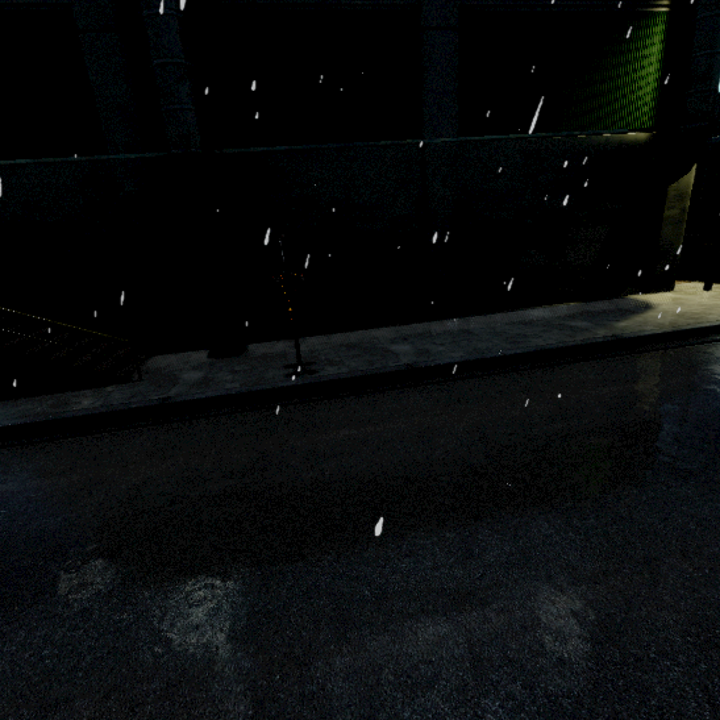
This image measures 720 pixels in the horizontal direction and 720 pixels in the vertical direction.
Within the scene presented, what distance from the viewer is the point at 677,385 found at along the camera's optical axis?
25.2ft

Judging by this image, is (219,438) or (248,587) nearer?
(248,587)

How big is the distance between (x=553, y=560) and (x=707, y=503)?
2.05 m

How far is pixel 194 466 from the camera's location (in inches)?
240

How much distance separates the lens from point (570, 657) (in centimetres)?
299

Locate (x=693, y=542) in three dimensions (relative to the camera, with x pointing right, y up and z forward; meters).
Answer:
(3.19, -1.78, 3.99)

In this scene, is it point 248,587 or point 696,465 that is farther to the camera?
point 696,465

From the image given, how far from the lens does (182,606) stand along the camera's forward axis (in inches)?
144

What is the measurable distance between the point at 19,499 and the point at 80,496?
0.89 m

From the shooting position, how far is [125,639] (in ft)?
11.1

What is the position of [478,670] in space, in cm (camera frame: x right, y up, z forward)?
(86, -227, 293)

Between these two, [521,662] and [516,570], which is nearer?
[521,662]

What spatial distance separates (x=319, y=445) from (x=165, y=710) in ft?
12.7

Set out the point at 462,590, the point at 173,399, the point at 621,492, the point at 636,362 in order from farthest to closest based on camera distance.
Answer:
the point at 636,362, the point at 173,399, the point at 621,492, the point at 462,590

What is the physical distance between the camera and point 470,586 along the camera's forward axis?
3.66 metres

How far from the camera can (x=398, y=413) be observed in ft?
24.2

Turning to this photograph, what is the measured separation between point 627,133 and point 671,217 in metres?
3.13

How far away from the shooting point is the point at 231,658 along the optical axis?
3144 mm

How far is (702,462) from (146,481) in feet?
24.0

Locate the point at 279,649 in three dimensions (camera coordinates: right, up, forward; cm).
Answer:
(-64, -231, 319)

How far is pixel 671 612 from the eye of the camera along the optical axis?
3.28 meters

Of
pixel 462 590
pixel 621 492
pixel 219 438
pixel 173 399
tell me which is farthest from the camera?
pixel 173 399

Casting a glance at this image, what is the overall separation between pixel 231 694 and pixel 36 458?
5865 mm
